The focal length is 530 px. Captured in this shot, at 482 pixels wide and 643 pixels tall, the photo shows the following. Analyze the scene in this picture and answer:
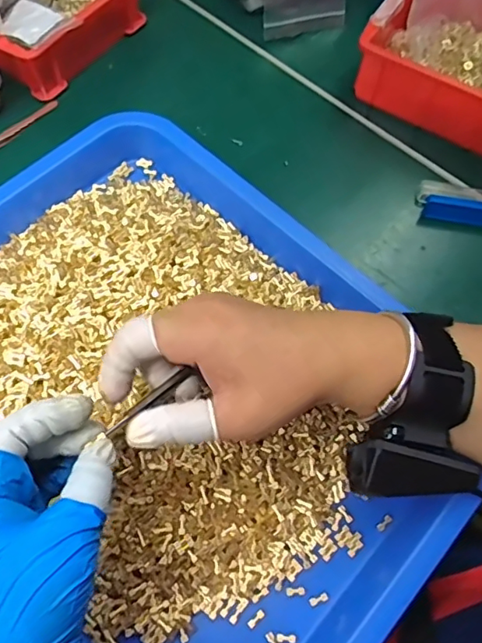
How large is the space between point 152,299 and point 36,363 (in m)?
0.082

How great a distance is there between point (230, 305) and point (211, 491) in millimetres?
121

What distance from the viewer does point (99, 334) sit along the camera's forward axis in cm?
33.2

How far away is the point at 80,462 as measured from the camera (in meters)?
0.251

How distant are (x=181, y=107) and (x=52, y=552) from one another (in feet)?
1.283

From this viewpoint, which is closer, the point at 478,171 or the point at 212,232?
the point at 212,232

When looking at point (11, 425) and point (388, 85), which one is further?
point (388, 85)

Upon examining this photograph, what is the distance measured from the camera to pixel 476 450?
304mm

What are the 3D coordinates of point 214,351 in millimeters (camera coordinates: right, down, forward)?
(-12, 14, 251)

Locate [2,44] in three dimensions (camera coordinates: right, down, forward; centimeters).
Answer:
(-19.4, -22.5, 42.8)

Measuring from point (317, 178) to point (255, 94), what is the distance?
110mm

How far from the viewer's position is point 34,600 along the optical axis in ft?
0.686

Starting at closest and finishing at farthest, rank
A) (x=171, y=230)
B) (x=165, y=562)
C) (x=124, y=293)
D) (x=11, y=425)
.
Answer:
(x=11, y=425), (x=165, y=562), (x=124, y=293), (x=171, y=230)

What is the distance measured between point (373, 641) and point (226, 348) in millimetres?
207

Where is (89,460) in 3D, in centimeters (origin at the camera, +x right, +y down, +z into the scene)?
(-7.1, 6.4, 25.2)

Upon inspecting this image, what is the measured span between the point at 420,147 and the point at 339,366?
28.8 centimetres

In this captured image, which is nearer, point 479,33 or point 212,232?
point 212,232

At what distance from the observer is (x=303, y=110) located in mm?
484

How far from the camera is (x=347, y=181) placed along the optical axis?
0.452 meters

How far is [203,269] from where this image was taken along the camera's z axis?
1.201ft

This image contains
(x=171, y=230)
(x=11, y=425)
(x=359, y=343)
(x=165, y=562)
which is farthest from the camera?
(x=171, y=230)

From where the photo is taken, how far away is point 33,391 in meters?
0.335

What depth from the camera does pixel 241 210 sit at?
41.1 cm
